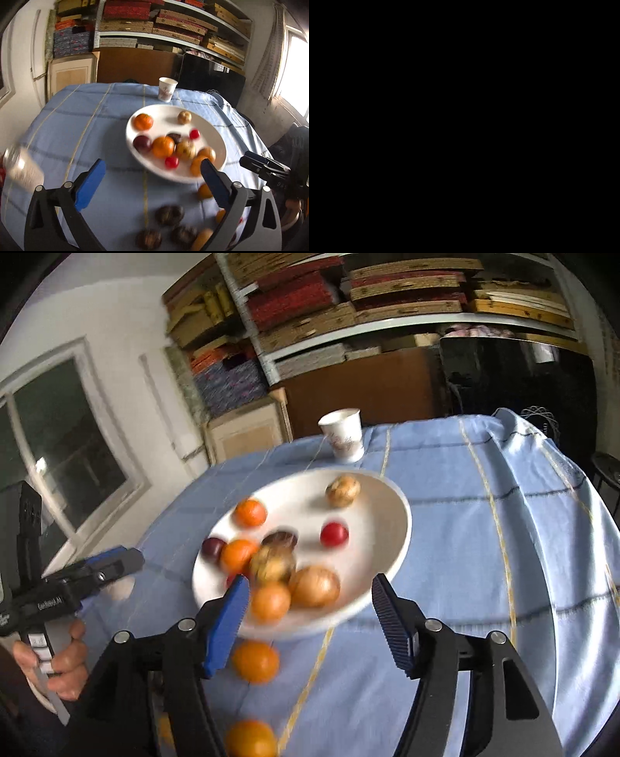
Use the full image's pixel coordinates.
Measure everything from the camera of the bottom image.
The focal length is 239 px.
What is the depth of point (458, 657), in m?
0.055
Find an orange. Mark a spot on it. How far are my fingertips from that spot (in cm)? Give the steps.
Where the fingertips would meet: at (313, 583), depth ≈ 12.9 cm
Orange: at (238, 554), depth ≈ 24.7 cm
Ahead = object depth − fingertip depth = 24.7 − 12.9 = 11.8 cm
Right of the fingertips ≈ -8.0 cm
Down from the fingertips ≈ 0.2 cm
Distance = √(ahead² + right² + down²) = √(11.8² + (-8.0)² + 0.2²) = 14.3 cm
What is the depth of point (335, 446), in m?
0.414
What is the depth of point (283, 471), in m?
0.491
